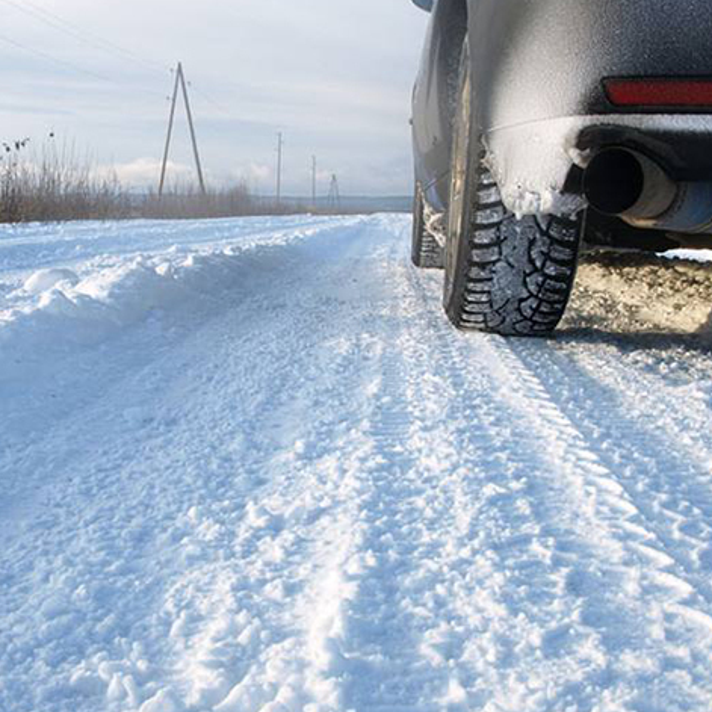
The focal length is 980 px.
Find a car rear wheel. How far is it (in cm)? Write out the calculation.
Position in the image: (501, 244)
Endpoints: (464, 41), (528, 334)
Size in the image = √((528 - 464)² + (334 - 41)²) = 300 px
Physical size ≈ 47.5 cm
Distance from the camera = focal length · physical size / size in the image = 980 · 47.5 / 300 = 155.2 cm
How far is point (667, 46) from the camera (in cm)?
112.1
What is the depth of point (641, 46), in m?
1.13
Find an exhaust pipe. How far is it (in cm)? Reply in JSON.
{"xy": [668, 197], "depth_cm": 135.4}
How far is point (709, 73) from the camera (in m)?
1.11
